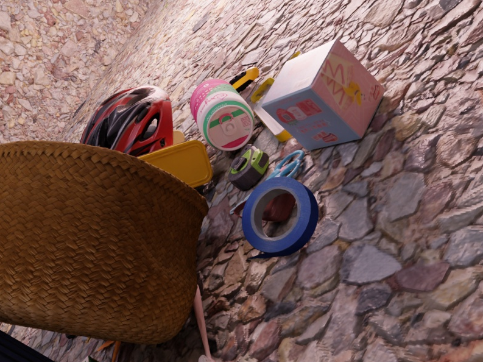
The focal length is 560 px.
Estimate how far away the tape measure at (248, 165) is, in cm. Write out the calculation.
Opposite edges: (261, 150), (234, 186)
Actual size parallel to the image plane: about 6.5 cm
Size in pixels = sqrt((261 - 234)^2 + (186 - 150)^2) = 45 px
Depth = focal length * actual size / size in pixels = 560 * 6.5 / 45 = 80.9 cm
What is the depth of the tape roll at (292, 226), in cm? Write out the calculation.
Opposite edges: (279, 176), (279, 256)
Actual size parallel to the image plane: about 9.1 cm
Size in pixels = 256 - 176 = 80 px
Depth = focal length * actual size / size in pixels = 560 * 9.1 / 80 = 63.7 cm
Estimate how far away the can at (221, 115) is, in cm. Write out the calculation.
Opposite edges: (222, 79), (222, 150)
Actual size parallel to the image plane: about 12.0 cm
Size in pixels = 150 - 79 = 71 px
Depth = focal length * actual size / size in pixels = 560 * 12.0 / 71 = 94.6 cm
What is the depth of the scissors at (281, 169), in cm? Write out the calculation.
Opposite edges: (239, 215), (304, 152)
Actual size parallel to the image plane: about 12.3 cm
Size in pixels = sqrt((304 - 239)^2 + (215 - 152)^2) = 91 px
Depth = focal length * actual size / size in pixels = 560 * 12.3 / 91 = 75.7 cm
